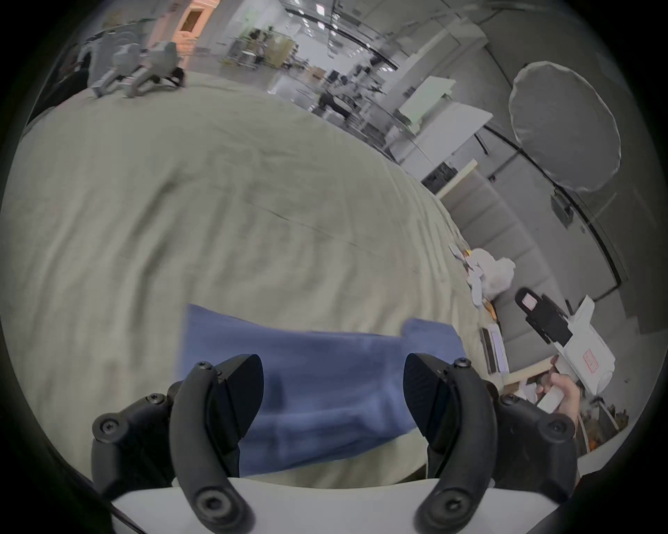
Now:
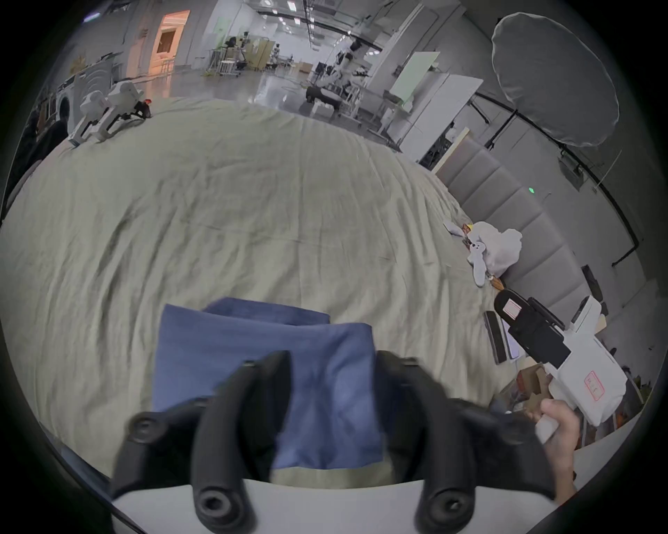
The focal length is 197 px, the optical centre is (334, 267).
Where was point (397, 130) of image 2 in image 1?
[401, 150]
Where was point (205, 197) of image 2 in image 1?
[264, 182]
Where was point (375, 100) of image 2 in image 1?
[384, 117]
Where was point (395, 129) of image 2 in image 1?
[398, 148]
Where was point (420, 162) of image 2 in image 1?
[419, 184]
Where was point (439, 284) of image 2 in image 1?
[451, 299]
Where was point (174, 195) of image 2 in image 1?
[229, 171]
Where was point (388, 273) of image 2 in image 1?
[417, 284]
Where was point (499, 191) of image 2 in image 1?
[498, 223]
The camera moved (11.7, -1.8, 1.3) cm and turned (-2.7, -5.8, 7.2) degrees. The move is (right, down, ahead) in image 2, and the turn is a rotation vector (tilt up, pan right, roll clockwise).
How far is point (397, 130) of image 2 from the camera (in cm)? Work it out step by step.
Same point in image 1: (401, 150)
Lens distortion: too large to triangulate
Estimated depth: about 299.3 cm
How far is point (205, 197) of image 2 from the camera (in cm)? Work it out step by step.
Same point in image 1: (264, 182)
Lens distortion: too large to triangulate
Estimated depth: about 27.5 cm
